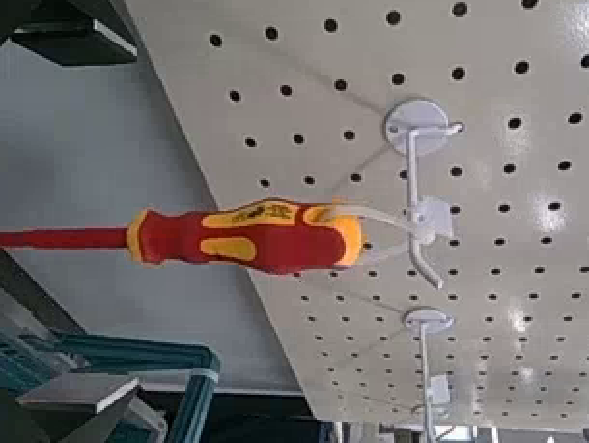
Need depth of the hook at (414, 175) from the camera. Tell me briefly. 7.4in from the camera.
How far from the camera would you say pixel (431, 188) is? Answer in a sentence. It's 9.5in away.
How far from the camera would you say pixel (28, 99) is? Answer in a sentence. That's 11.7in.
